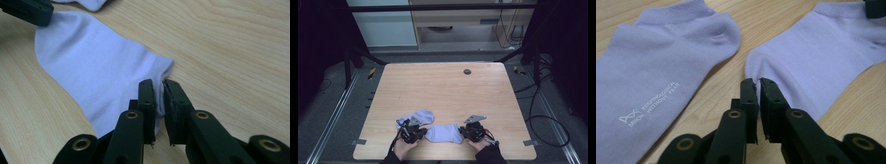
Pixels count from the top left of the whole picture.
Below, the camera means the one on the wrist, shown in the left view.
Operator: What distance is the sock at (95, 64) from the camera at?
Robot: 0.146 m
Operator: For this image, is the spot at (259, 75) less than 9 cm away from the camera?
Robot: no
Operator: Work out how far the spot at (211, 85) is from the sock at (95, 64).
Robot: 0.109 m
